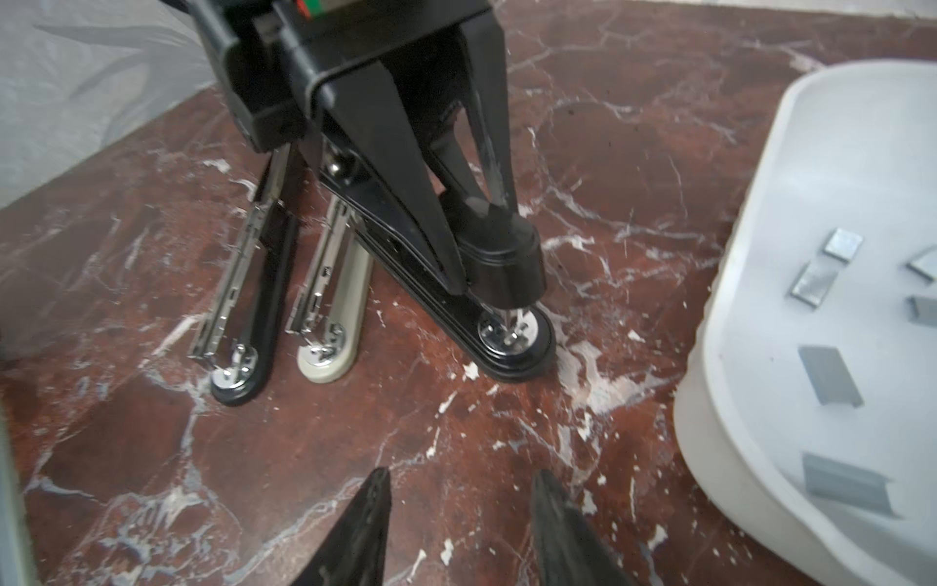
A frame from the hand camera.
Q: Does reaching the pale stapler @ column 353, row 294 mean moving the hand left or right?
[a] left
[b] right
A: [a] left
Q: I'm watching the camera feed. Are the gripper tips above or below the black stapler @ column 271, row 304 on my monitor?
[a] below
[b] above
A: [a] below
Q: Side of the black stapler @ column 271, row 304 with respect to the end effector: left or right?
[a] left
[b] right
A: [a] left
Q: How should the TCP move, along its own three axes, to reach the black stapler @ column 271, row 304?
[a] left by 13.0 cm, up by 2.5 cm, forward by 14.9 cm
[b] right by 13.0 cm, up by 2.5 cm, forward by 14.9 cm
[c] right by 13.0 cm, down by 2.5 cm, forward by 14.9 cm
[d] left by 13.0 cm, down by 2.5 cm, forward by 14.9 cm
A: [d] left by 13.0 cm, down by 2.5 cm, forward by 14.9 cm
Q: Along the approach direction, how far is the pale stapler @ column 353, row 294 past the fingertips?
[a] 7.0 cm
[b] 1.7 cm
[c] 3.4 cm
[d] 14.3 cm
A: [d] 14.3 cm
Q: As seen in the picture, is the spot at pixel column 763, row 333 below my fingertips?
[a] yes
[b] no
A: [b] no
